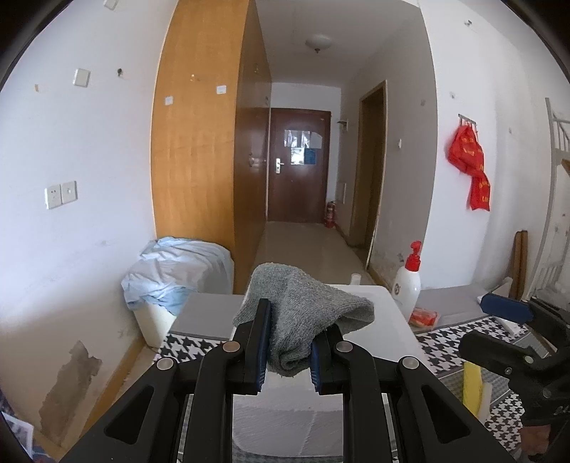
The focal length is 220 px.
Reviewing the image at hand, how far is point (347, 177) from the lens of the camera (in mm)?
3016

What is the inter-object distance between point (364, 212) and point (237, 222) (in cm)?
189.3

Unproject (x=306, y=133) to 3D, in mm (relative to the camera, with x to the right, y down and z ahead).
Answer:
(329, -1940, 3348)

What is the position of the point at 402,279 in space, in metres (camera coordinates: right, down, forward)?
(0.208, 0.056, 0.355)

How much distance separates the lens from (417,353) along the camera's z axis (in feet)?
0.52

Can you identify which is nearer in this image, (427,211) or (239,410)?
(239,410)

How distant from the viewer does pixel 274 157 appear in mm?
3502

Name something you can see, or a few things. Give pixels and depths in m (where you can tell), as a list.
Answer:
- grey sock [303, 310]: 0.091 m
- yellow sponge [472, 388]

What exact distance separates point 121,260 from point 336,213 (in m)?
3.26

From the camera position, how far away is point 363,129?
232.0cm

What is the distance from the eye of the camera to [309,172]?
11.823ft

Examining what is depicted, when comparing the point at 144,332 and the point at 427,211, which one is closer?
the point at 144,332

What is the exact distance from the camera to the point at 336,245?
2.95m

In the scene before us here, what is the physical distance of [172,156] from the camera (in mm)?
1164

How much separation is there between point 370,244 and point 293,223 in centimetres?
186.7

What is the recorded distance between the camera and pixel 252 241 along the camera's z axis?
2248 millimetres

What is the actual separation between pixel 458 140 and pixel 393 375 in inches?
61.53

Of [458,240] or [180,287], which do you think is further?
[458,240]
